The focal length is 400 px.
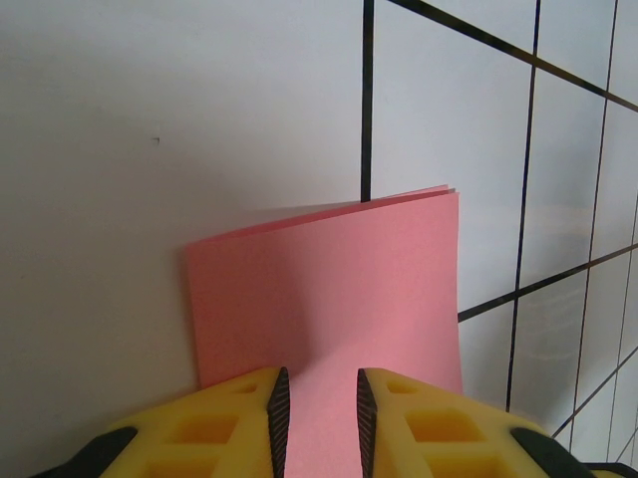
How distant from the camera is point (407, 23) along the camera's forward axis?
0.110m

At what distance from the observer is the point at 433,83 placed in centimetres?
12.0

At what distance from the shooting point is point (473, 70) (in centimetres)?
13.3

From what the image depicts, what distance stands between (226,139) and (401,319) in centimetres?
7.6

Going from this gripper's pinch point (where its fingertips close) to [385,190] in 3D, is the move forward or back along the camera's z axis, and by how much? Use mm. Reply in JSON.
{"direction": "forward", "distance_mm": 18}

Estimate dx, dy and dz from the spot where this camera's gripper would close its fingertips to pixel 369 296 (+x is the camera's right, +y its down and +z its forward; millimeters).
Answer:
(13, -19, 18)

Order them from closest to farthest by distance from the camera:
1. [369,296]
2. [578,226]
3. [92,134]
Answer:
[92,134] → [369,296] → [578,226]

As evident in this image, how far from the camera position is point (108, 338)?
69mm

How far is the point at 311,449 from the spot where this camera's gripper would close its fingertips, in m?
0.024

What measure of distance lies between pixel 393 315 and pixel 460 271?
0.039 m

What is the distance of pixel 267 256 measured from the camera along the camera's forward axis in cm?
8.8

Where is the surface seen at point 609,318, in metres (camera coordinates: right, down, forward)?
(0.213, 0.056, 0.285)

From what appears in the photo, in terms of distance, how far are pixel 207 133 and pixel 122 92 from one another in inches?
0.64

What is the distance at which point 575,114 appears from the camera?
0.197 metres

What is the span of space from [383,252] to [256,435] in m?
0.064

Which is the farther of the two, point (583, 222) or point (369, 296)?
point (583, 222)

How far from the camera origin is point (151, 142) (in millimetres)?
70

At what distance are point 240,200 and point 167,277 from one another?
2.1 cm

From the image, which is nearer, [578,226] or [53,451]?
[53,451]

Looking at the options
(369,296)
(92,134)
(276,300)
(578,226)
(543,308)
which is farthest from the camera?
(578,226)

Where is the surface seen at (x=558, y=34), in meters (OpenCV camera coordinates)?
(0.108, -0.093, 0.175)

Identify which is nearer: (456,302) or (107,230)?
(107,230)

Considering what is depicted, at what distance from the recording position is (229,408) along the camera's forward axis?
0.071 meters

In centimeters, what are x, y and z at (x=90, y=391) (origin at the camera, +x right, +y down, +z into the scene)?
(-4.0, 2.6, 6.9)

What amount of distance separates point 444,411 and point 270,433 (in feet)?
0.103

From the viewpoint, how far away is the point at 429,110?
0.121 metres

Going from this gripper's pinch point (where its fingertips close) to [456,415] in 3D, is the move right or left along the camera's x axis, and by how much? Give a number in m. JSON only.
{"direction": "right", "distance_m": 0.023}
